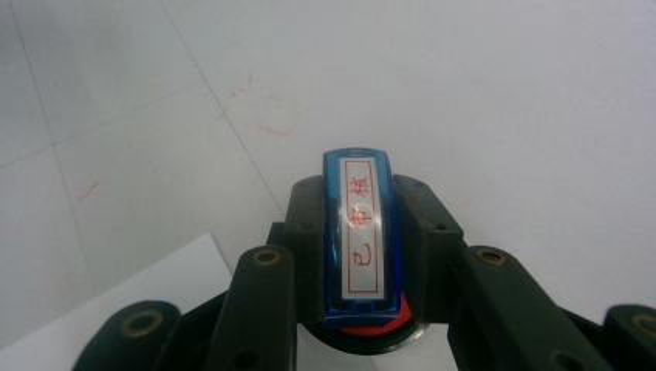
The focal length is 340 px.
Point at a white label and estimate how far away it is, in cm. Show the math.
Position in the image: (362, 258)
Endpoints: (359, 157), (363, 296)
Apparent span = sqrt((363 - 359)^2 + (296 - 157)^2) = 139 px
True span: about 3.8 cm
Depth = focal length * true span / apparent span = 340 * 3.8 / 139 = 9.3 cm
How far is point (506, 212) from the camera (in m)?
0.168
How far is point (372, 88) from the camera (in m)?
0.204
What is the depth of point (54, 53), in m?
0.220
